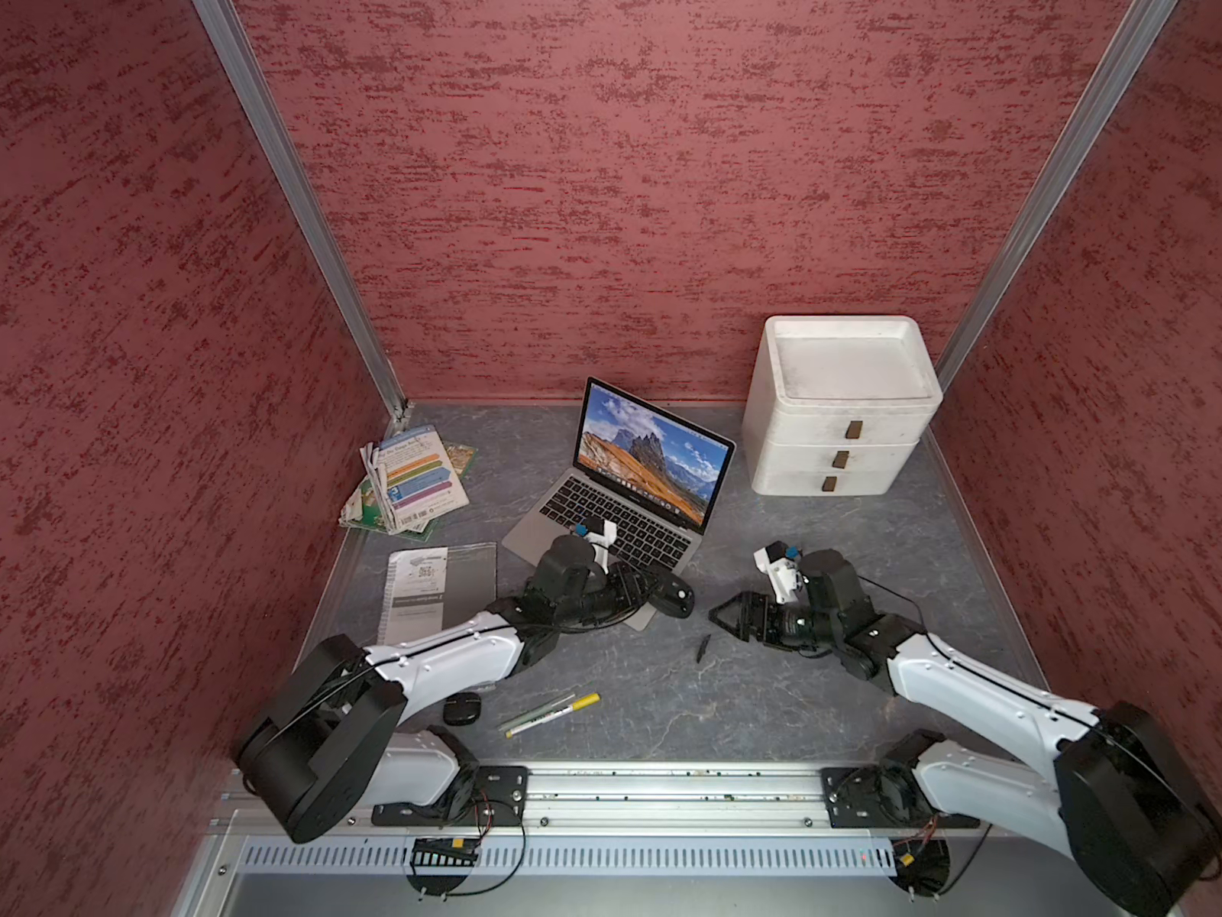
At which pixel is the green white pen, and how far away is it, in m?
(551, 704), 0.819 m
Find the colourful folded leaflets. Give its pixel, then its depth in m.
(413, 479), 1.078 m
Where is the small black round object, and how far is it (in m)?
(460, 708), 0.811 m
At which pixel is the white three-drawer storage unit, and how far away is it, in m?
(840, 404), 0.899 m
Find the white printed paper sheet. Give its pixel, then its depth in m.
(414, 601), 0.920 m
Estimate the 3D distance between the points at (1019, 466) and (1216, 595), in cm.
36.0
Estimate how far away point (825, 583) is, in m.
0.674
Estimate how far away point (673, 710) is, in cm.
82.8
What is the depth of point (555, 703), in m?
0.820
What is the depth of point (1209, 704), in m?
0.653
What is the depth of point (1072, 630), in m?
0.854
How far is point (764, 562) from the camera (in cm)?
80.9
